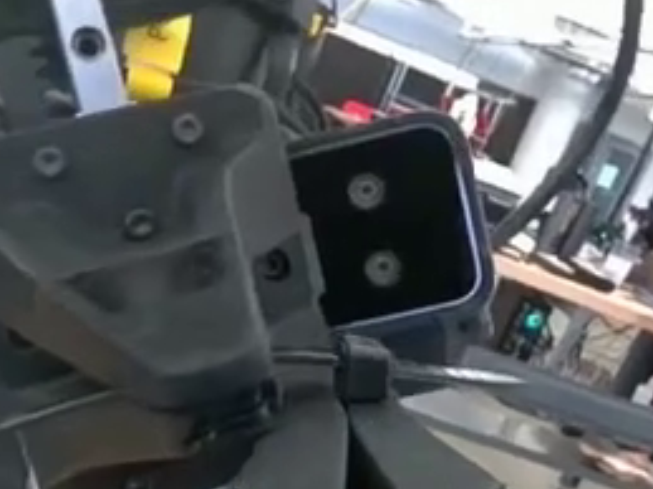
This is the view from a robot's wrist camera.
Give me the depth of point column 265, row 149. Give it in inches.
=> Around 5.8 inches.
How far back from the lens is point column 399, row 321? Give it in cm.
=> Around 19.4 centimeters.
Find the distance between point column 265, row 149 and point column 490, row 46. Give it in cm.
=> Around 491.0 centimeters.
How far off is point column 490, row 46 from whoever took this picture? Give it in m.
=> Around 4.835 meters.
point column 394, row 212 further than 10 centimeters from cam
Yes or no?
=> Yes.
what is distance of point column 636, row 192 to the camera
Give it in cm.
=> Around 506.1 centimeters.
